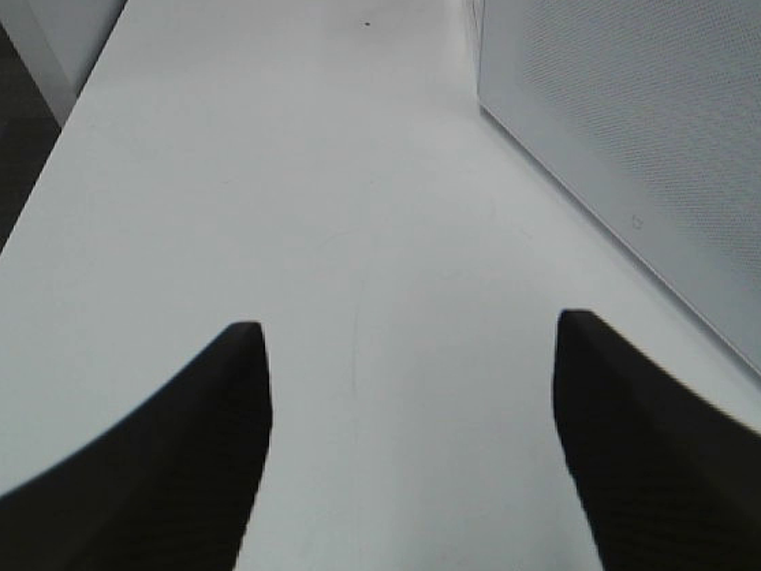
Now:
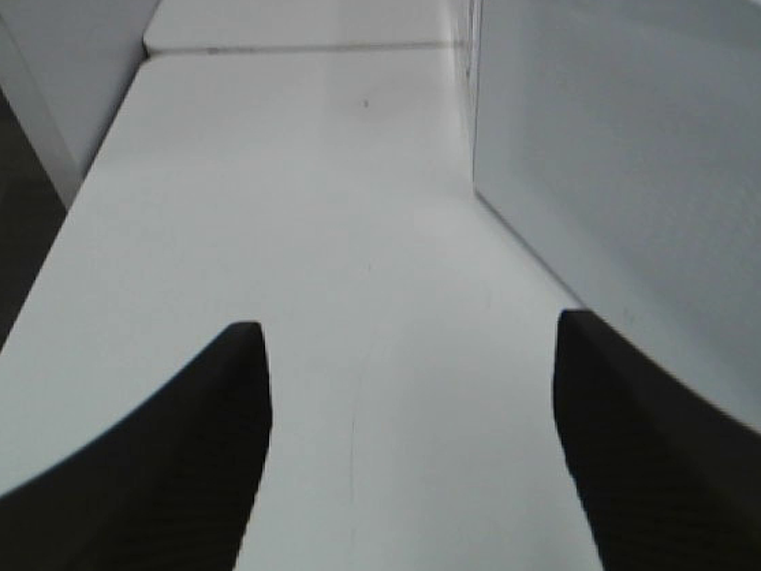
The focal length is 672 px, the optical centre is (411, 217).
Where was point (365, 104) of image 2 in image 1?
[366, 24]
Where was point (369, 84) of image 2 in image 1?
[370, 3]
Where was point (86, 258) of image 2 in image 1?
[82, 176]
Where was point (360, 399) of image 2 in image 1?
[361, 311]
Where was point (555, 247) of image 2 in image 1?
[561, 162]
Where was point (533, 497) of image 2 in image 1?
[535, 403]
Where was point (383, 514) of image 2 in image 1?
[384, 418]
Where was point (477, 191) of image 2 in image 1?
[482, 108]
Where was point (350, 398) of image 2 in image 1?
[351, 310]
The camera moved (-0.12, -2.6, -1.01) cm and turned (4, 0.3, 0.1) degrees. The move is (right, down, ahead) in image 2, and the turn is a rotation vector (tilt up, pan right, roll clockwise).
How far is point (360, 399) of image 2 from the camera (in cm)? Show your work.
Same point in image 1: (361, 311)
Lens distortion: small
Without the rotation = (361, 311) rotated by (-4, -0.3, -0.1) degrees = (357, 360)
Disparity in y = 360 - 399 = -39 px
Pixels from centre = 360 - 217 = 143 px
Depth = (focal length · move down - pixels from centre · move ahead) / disparity = (672 · (-2.6) - 143 · (-1.01)) / (-39) = (-1747.2 - (-144.43)) / (-39) = -1602.77 / (-39) = 41.1 cm
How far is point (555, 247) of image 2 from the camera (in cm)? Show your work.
Same point in image 1: (561, 162)
Lens distortion: small
Without the rotation = (561, 162) rotated by (-4, -0.3, -0.1) degrees = (557, 209)
Disparity in y = 209 - 247 = -38 px
Pixels from centre = 209 - 217 = -8 px
Depth = (focal length · move down - pixels from centre · move ahead) / disparity = (672 · (-2.6) - (-8) · (-1.01)) / (-38) = (-1747.2 - 8.08) / (-38) = -1755.28 / (-38) = 46.2 cm
